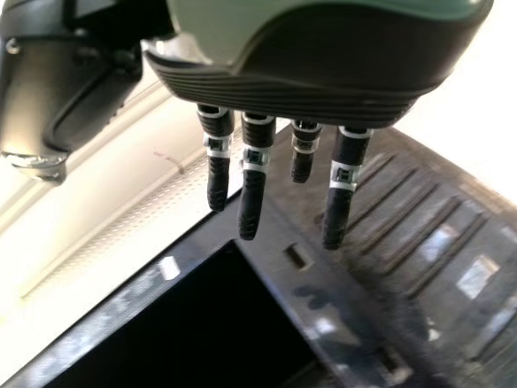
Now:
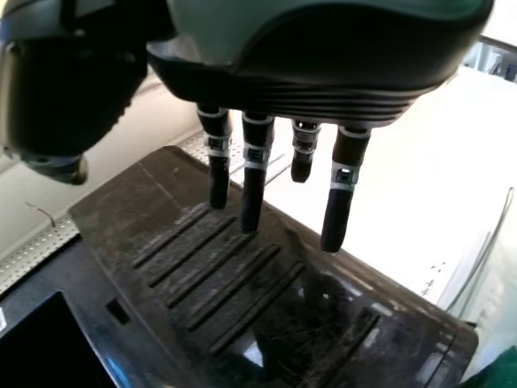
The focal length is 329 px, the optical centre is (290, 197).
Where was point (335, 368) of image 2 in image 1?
[514, 312]
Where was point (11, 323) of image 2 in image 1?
[185, 271]
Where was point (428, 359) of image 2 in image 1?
out of view
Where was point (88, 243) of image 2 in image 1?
[269, 193]
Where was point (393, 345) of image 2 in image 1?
out of view
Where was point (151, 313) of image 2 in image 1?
[345, 259]
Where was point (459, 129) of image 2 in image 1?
out of view
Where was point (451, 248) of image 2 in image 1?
out of view
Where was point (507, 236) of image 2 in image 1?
out of view
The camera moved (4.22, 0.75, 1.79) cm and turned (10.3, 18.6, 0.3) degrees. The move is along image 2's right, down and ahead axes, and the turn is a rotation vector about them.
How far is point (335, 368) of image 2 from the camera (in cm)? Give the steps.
Same point in image 1: (514, 312)
Lens distortion: too large to triangulate
Estimated depth ≈ 12.7 cm
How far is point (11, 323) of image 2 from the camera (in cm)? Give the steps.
Same point in image 1: (185, 271)
Lens distortion: too large to triangulate
Estimated depth ≈ 16.6 cm
